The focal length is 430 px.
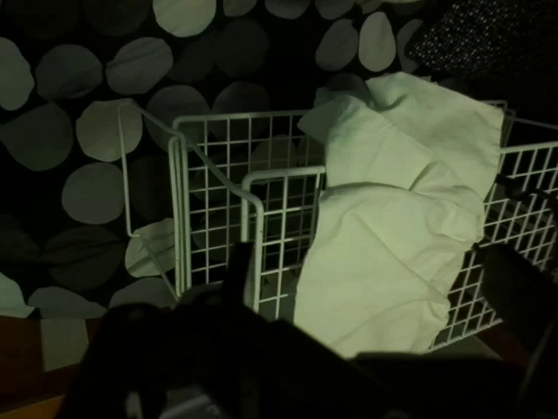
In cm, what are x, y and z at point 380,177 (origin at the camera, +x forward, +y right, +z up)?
(33.7, 8.1, 2.5)

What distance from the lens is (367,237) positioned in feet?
1.09

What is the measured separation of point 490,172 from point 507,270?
288mm

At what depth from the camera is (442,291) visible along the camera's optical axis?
396 mm

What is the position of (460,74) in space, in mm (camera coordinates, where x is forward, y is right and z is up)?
(733, 314, 234)

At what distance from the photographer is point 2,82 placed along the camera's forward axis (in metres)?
0.52

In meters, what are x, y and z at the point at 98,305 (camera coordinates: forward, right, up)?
(0.698, -0.292, -0.156)

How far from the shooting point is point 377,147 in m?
0.33

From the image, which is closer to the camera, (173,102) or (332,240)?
(332,240)

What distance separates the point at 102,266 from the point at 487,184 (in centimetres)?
55.8

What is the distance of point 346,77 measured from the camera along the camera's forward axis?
2.318 ft

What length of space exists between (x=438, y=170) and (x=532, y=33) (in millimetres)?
558

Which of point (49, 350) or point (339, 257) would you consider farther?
point (49, 350)

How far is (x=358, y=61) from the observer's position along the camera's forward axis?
2.311ft

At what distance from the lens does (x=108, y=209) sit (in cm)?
63.9

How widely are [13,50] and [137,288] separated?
0.38 m

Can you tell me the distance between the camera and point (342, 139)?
0.32 metres

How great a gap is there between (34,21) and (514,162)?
566 millimetres

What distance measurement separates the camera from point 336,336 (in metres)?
0.36

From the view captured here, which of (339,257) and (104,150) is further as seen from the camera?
(104,150)

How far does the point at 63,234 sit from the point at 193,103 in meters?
0.27
